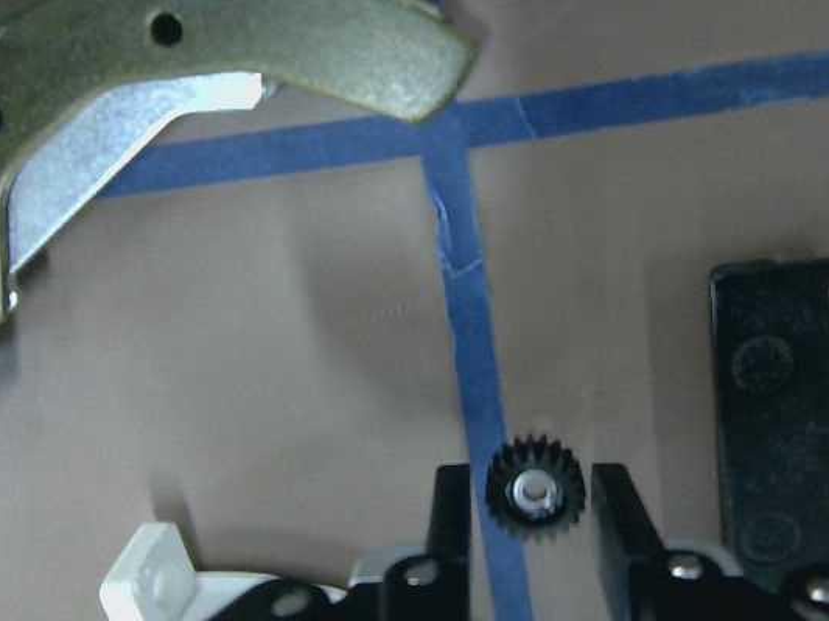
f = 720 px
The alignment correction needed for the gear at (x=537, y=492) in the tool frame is 0.2 cm right and 0.3 cm up.
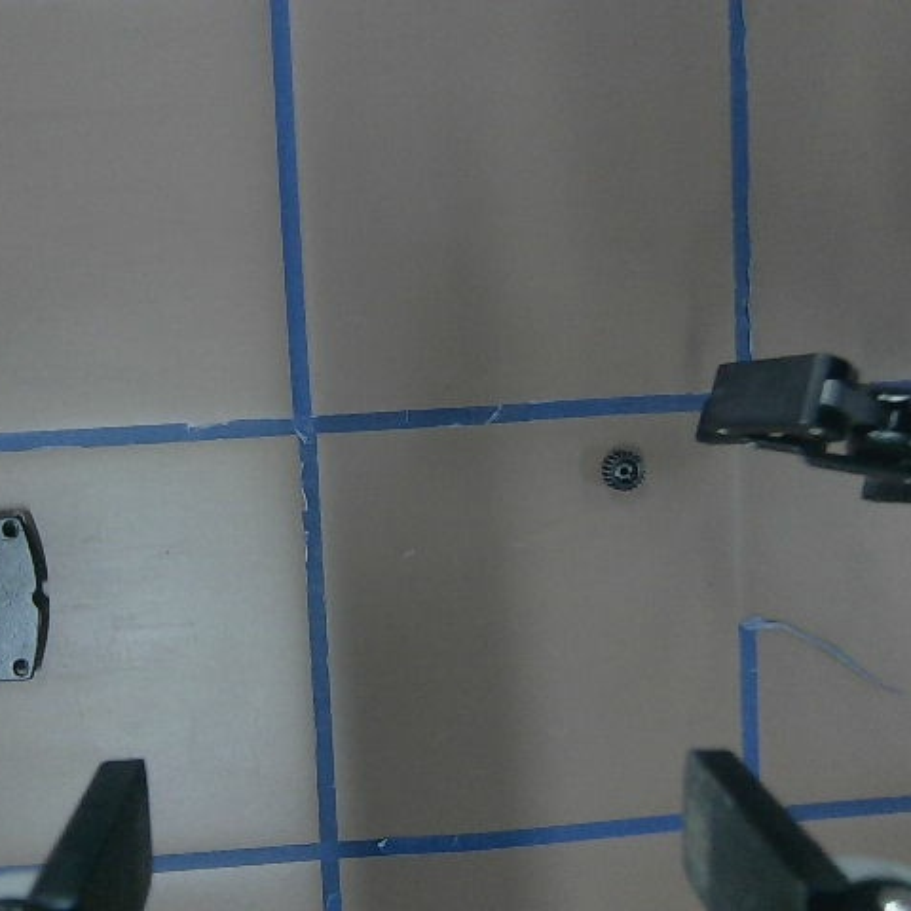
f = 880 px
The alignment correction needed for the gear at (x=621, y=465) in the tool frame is 13.7 cm right and 1.8 cm up.
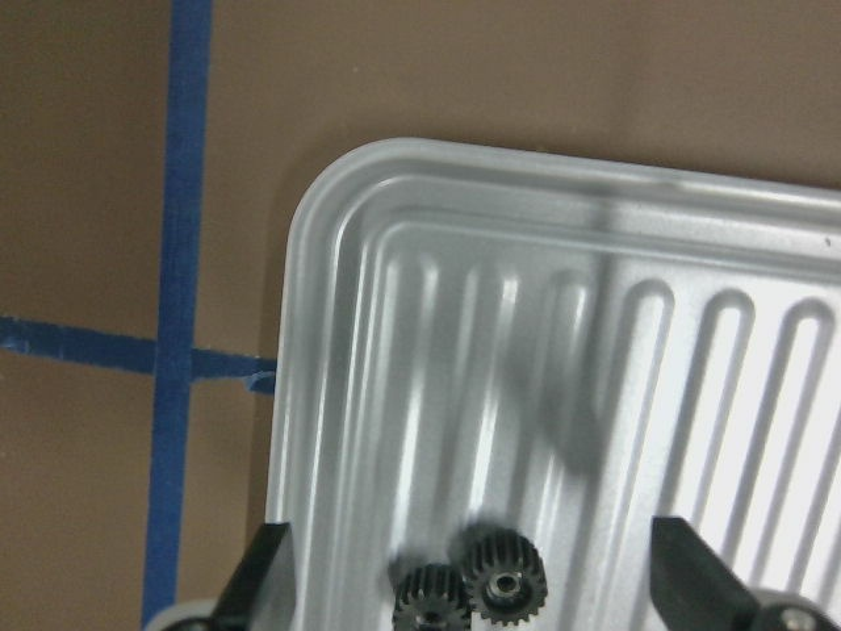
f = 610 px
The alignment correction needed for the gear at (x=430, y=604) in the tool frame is 1.0 cm left and 1.9 cm down.
